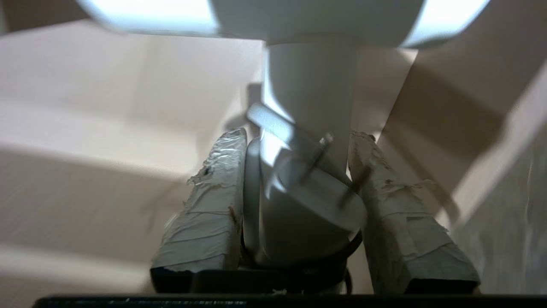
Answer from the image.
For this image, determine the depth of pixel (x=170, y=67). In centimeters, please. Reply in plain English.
Pixel (x=170, y=67) has a depth from the camera of 21.9 cm.
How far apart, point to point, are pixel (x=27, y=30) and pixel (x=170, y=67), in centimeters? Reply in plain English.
Measured point to point, pixel (x=27, y=30) and pixel (x=170, y=67) are 10.8 cm apart.
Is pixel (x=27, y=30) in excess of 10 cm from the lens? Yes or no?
yes
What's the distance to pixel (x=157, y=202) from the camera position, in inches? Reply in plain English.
The camera is separated from pixel (x=157, y=202) by 11.0 in.
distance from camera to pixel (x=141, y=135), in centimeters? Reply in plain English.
In this image, the depth of pixel (x=141, y=135) is roughly 25.3 cm.
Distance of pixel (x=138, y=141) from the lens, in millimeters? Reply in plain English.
Relative to the camera, pixel (x=138, y=141) sits at a depth of 255 mm.
